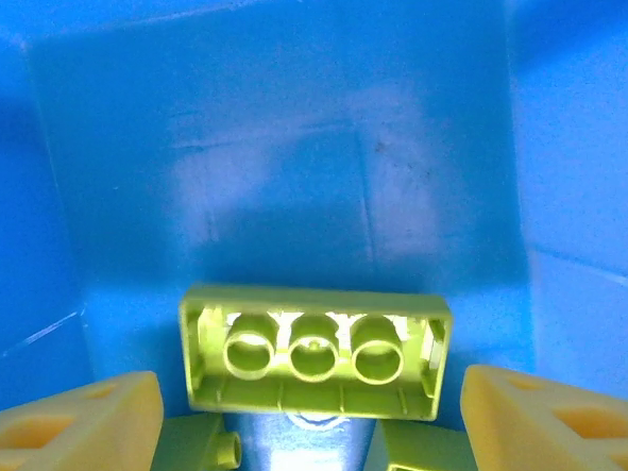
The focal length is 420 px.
Distance between the lime green brick at (316, 349) and point (38, 12) please
Answer in mm. Just the number.

110

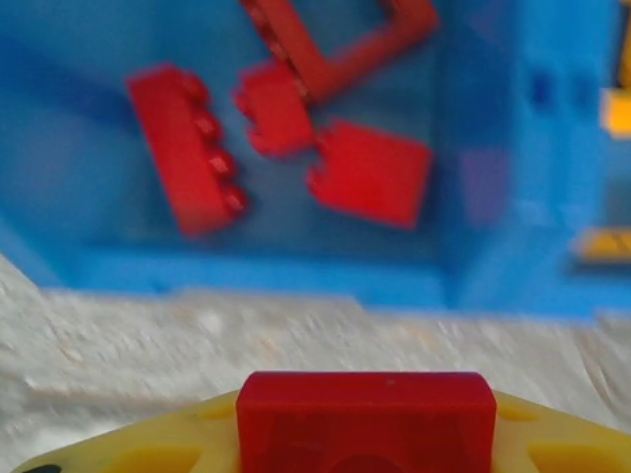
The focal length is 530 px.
Distance between the small red lego at (365, 434) and point (393, 73) please
Answer in mm. Just the number.

187

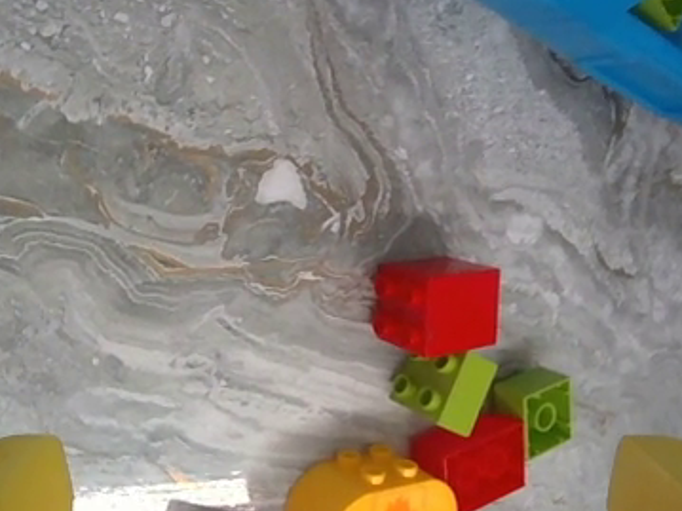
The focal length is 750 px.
Distance between point (532, 401) and point (527, 14) please
Answer in mm. Just the number.

175

